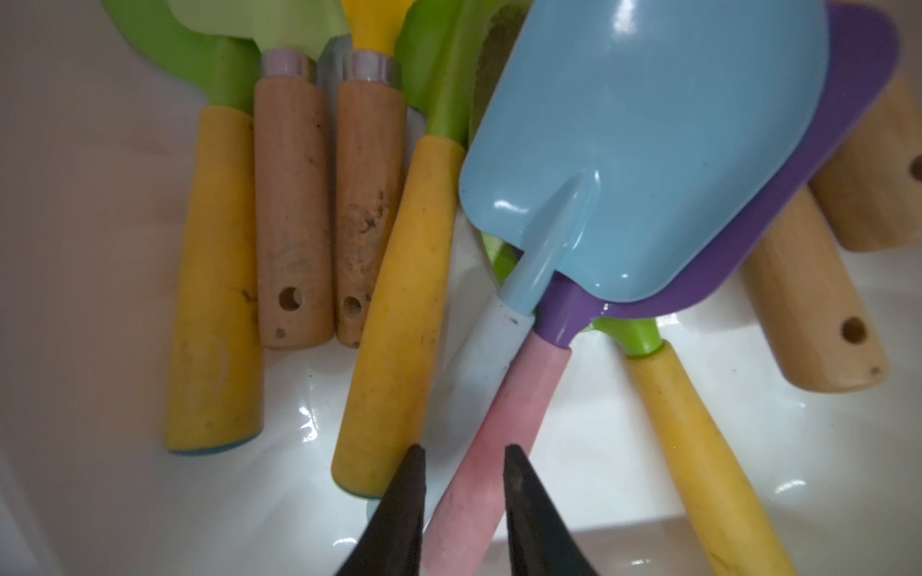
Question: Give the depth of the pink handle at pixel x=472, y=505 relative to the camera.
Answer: 106 mm

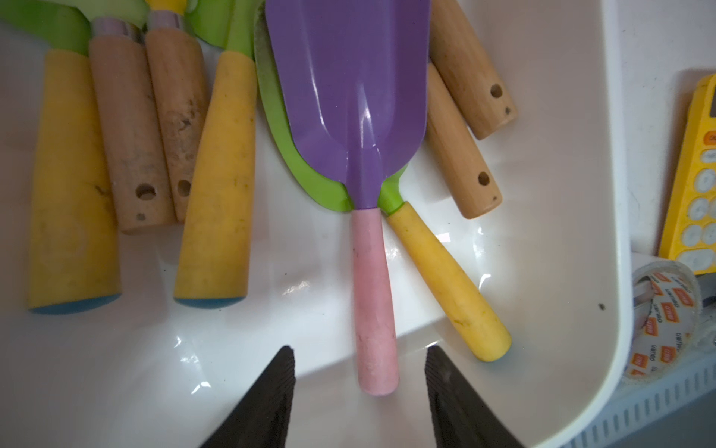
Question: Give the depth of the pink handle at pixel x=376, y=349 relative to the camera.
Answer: 137 mm

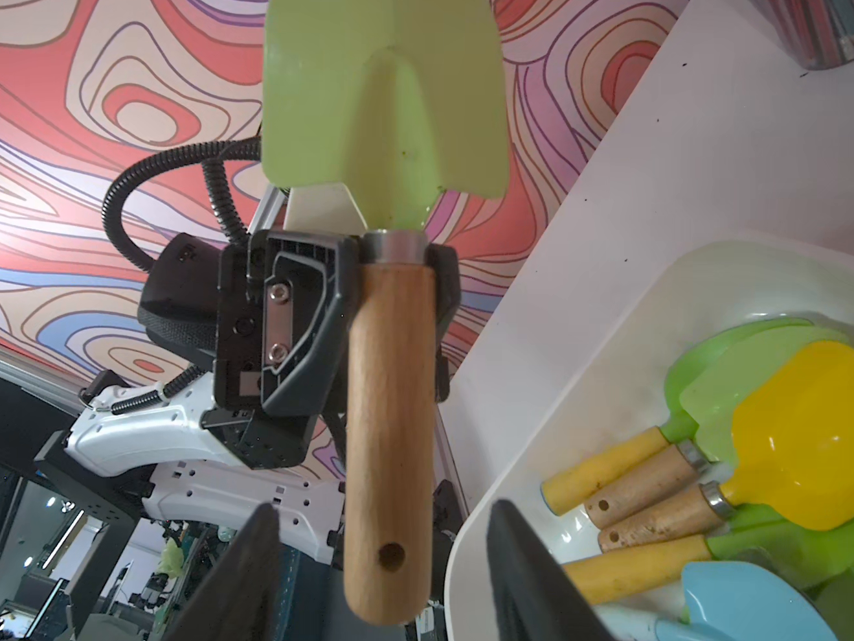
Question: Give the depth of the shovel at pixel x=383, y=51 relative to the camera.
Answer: 118 mm

